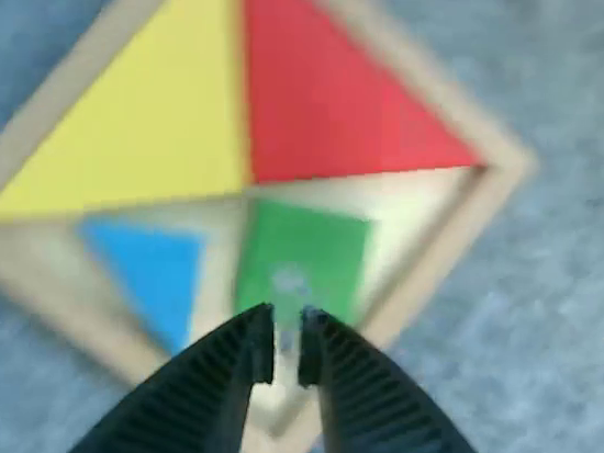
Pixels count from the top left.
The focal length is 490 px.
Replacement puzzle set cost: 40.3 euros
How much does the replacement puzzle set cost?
40.3 euros
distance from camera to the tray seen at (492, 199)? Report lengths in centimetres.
About 15.1 centimetres
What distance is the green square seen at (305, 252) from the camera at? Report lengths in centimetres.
About 14.5 centimetres
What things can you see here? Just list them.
Wooden tray, red, yellow, blue and green pieces, dark gripper fingers, grey-blue surface
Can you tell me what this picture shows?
A blurry close-up shows dark gripper fingers over a wooden tray holding flat, brightly coloured geometric pieces on a mottled grey-blue surface.
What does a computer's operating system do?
It manages the computer's hardware and lets other programs run on it.
